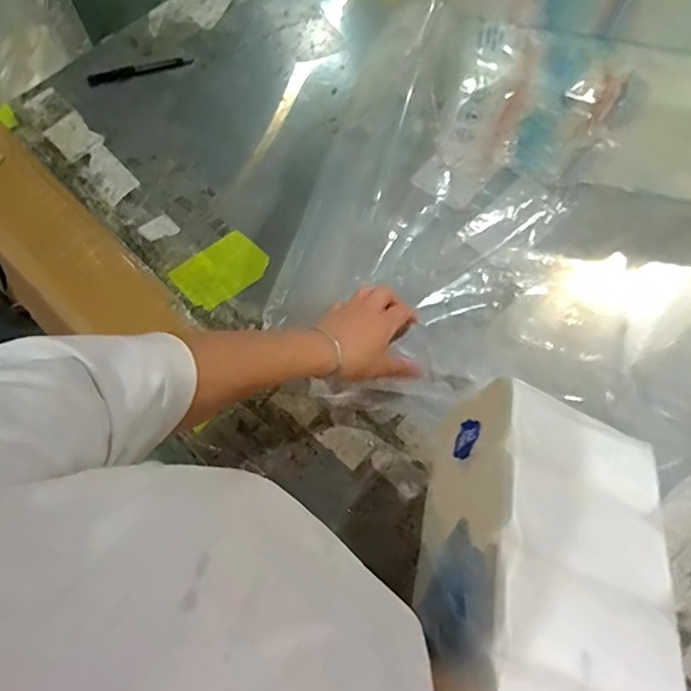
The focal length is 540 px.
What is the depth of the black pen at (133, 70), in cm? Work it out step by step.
Opposite edges: (87, 83), (193, 58)
Actual span parallel to the image plane ≈ 15.0 cm
Span in pixels = √((193 - 87)² + (83 - 58)²) = 109 px
Distance from the camera = focal length · actual span / span in pixels = 540 · 15.0 / 109 = 74.3 cm
